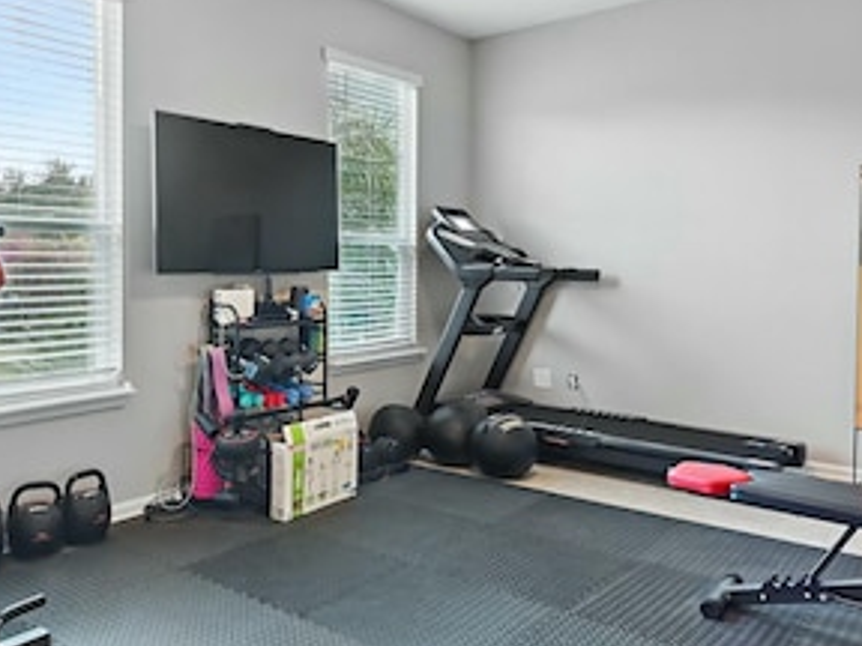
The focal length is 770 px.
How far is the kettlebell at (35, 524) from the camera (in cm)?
301.4
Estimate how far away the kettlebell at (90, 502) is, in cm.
318.9
